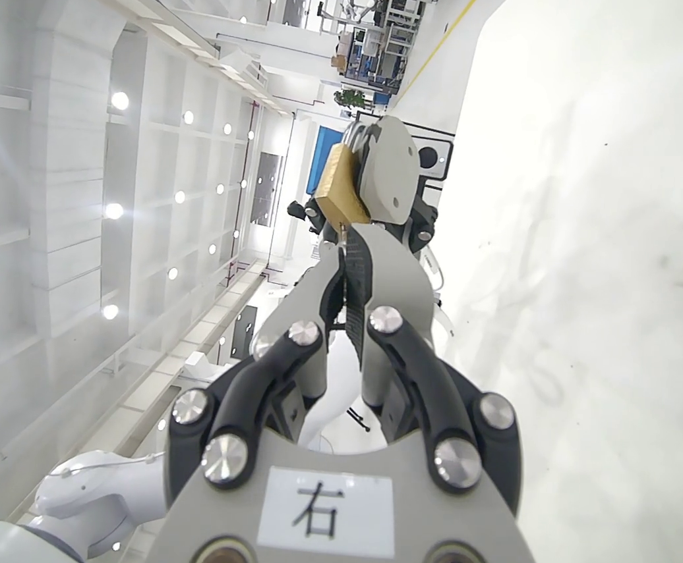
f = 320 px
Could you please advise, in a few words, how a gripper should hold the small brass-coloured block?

Firmly, by its flat opposite faces.

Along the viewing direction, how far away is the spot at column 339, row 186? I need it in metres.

0.15

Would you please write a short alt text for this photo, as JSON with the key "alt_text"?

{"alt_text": "A wrist-camera view of a grey and black robot gripper in a bright white indoor space, with a gold-coloured block just beyond its fingertips."}

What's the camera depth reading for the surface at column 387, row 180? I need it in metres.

0.16

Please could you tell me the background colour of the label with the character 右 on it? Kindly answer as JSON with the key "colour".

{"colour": "white"}

